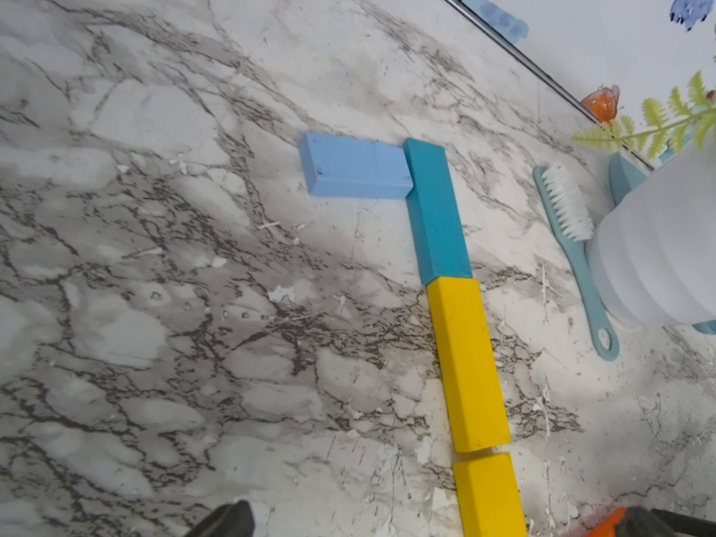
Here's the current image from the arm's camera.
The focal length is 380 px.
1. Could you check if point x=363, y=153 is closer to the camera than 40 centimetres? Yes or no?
Yes.
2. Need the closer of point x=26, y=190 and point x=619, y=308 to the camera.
Point x=26, y=190.
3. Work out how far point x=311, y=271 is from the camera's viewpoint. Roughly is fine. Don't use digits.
Twenty centimetres.
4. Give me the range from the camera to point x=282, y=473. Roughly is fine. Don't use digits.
Sixteen centimetres.
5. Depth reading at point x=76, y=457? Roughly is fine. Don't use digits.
Fifteen centimetres.
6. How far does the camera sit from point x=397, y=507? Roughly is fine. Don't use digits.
Seventeen centimetres.
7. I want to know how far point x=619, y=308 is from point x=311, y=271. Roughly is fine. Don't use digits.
Twenty-four centimetres.
